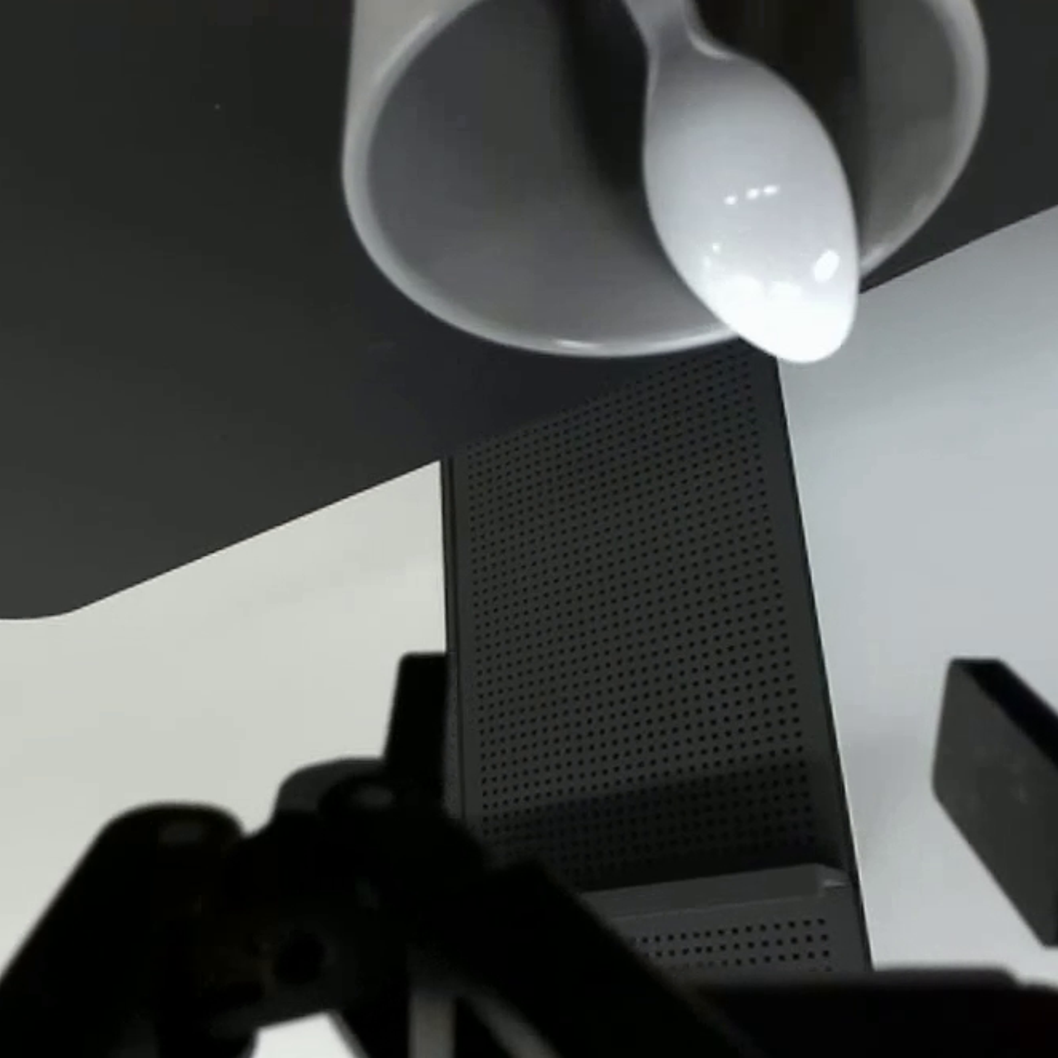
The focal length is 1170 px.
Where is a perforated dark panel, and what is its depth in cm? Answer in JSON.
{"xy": [643, 624], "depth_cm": 88.3}
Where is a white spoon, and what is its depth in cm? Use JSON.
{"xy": [748, 194], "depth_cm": 15.9}
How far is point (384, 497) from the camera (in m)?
1.12
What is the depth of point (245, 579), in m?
1.20
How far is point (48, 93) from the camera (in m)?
0.31
